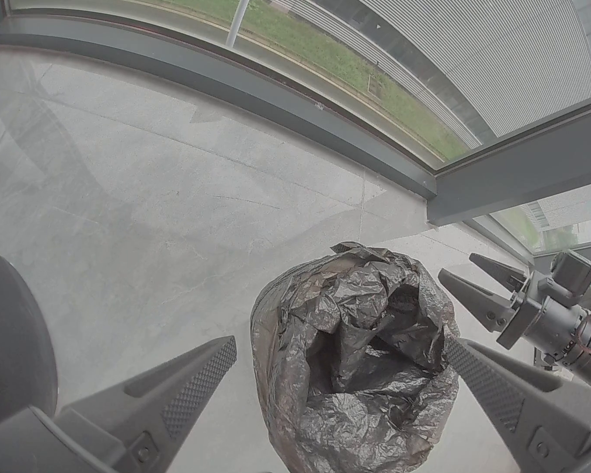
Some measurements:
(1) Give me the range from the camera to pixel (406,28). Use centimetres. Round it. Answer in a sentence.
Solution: The range from the camera to pixel (406,28) is 27 cm.
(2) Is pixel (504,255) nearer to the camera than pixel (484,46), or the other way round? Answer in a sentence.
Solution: Of pixel (484,46) and pixel (504,255), nearest the camera position is pixel (484,46).
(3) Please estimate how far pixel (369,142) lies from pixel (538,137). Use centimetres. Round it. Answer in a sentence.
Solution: As the crow flies, pixel (369,142) to pixel (538,137) is 44 cm.
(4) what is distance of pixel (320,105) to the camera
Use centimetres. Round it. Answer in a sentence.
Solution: The image puts pixel (320,105) at a depth of 45 cm.
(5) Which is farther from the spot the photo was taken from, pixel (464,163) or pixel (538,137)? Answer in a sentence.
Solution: In terms of distance to the camera, between pixel (464,163) and pixel (538,137) the larger belongs to pixel (464,163).
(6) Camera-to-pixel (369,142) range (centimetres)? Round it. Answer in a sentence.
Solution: Measured from the camera, pixel (369,142) is 50 cm away.
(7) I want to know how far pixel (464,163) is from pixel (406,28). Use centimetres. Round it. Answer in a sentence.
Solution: A straight line from pixel (464,163) to pixel (406,28) would be 42 cm long.
